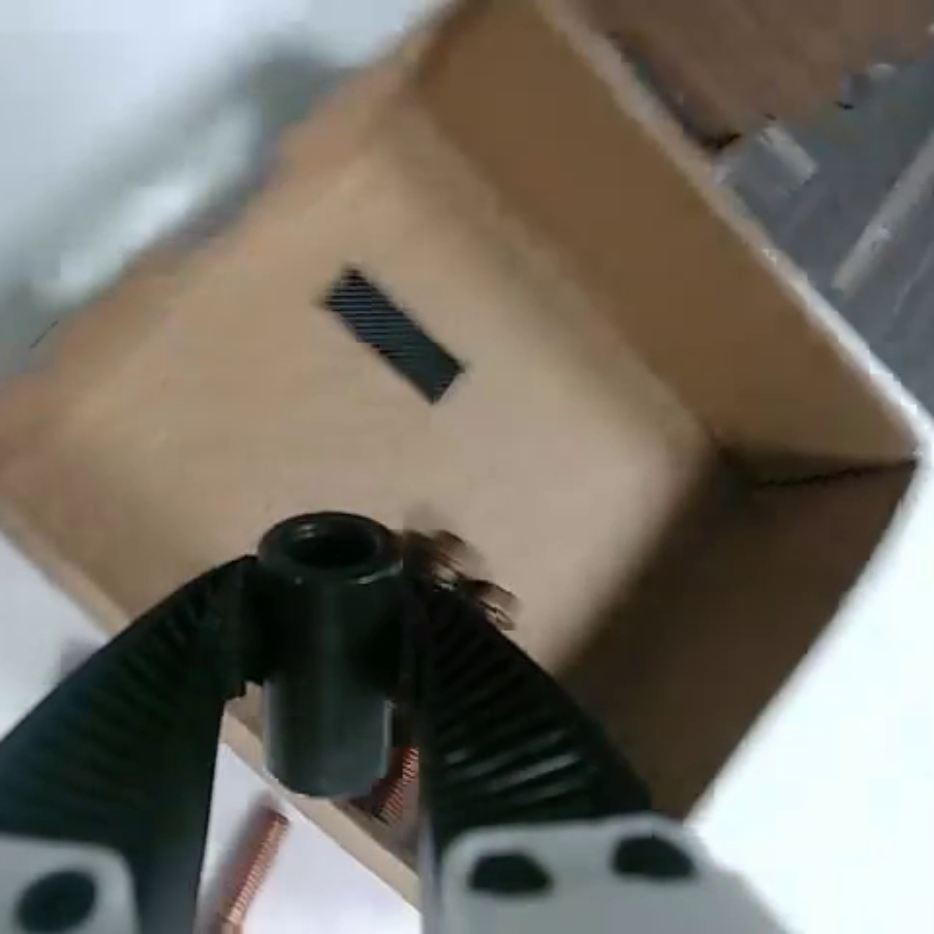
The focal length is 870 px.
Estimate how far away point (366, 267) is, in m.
0.27
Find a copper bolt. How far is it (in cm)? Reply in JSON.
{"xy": [269, 826], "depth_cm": 24.4}
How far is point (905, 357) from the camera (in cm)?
117.3
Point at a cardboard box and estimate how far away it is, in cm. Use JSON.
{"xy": [662, 456], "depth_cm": 29.5}
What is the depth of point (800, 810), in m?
0.30
